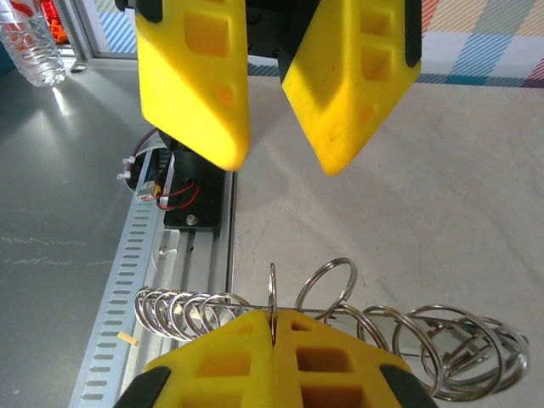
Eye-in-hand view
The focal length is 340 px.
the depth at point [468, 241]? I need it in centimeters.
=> 42.4 centimeters.
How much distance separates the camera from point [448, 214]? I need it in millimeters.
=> 450 millimeters.
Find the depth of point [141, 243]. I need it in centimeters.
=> 39.6 centimeters.
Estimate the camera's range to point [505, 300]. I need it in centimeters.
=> 37.8 centimeters.
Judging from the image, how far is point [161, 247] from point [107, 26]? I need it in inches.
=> 18.4 inches.
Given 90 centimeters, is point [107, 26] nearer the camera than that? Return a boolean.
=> True
